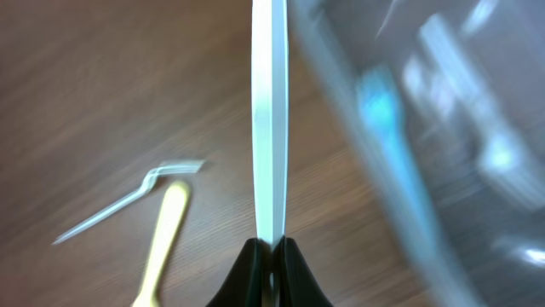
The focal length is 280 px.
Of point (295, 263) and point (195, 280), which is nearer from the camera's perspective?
point (295, 263)

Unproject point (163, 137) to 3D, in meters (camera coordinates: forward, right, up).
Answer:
(0.268, -0.107, 0.016)

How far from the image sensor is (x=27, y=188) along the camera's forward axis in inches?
11.24

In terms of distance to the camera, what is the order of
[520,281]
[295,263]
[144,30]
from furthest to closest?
[144,30]
[520,281]
[295,263]

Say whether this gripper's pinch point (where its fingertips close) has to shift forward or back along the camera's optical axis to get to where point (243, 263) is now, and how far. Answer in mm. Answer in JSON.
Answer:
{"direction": "back", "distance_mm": 22}

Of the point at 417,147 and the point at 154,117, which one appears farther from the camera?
the point at 154,117

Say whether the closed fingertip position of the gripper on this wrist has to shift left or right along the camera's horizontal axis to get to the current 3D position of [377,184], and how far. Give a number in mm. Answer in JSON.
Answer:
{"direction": "right", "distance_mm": 90}

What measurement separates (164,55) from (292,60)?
0.128 m

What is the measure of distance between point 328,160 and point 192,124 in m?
0.131

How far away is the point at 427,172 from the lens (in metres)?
0.229

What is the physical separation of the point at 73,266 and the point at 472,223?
365mm

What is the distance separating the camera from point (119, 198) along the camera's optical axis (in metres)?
0.269

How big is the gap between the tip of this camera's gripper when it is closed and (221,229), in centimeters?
16.6

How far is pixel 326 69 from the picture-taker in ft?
0.817

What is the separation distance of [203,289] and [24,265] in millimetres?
192

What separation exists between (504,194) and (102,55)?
39.3cm

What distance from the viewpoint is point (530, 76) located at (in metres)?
0.224

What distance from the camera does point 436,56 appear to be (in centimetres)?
23.6

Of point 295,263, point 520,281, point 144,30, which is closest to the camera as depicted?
point 295,263

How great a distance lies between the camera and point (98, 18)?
290 mm

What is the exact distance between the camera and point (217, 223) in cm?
25.2

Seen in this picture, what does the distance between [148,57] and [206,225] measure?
17.7cm

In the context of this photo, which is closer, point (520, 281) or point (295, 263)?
point (295, 263)

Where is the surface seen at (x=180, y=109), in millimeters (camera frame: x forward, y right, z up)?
(267, -90, 43)

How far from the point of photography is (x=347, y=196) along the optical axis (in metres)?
0.238

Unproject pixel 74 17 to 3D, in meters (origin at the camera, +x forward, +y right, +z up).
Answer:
(0.295, -0.214, 0.148)

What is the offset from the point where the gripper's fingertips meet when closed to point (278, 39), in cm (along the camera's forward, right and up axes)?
(-1.5, 0.2, 6.7)
